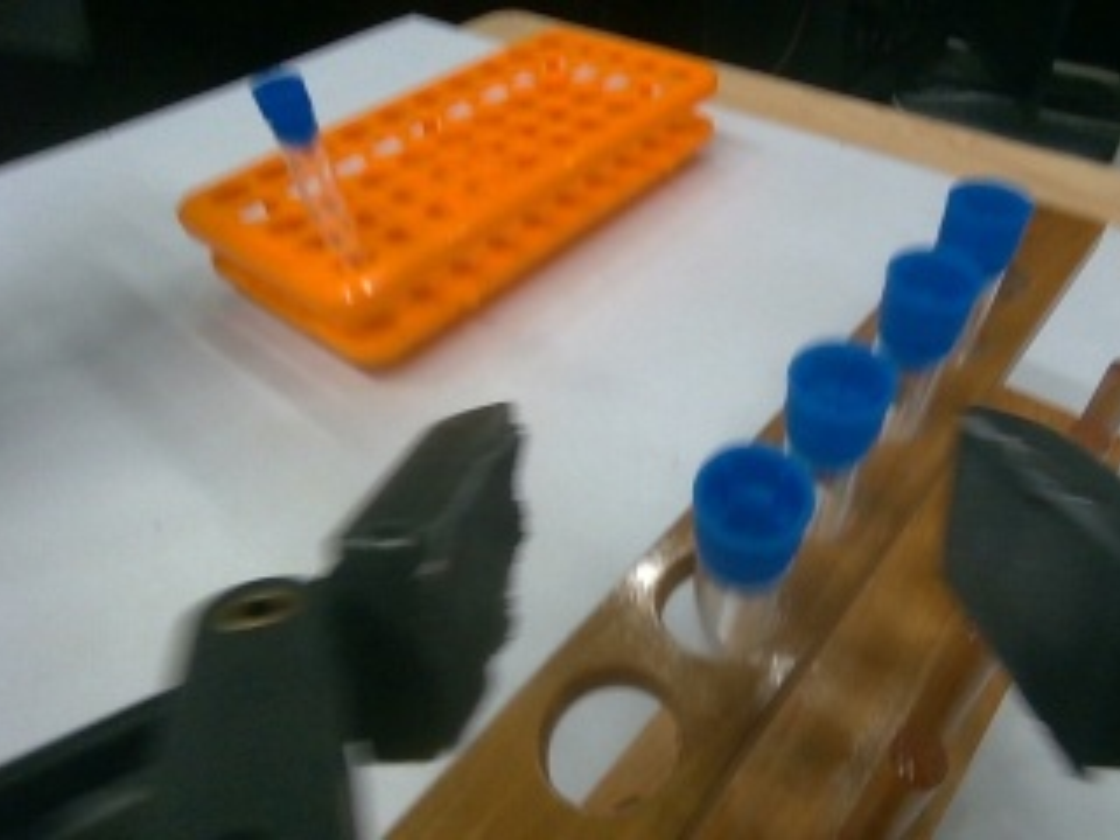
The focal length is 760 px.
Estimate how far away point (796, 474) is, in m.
0.103
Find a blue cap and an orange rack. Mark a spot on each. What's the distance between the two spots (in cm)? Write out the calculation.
Blue cap: at (754, 484), depth ≈ 10.5 cm
Orange rack: at (484, 166), depth ≈ 33.1 cm
Difference across the image ≈ 14.8 cm
Depth difference = 33.1 − 10.5 = 22.6 cm
Straight-line distance = √(difference across the image² + depth difference²) = √(14.8² + 22.6²) = 27.0 cm
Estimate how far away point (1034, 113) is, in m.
1.524
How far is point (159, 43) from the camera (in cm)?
102.4
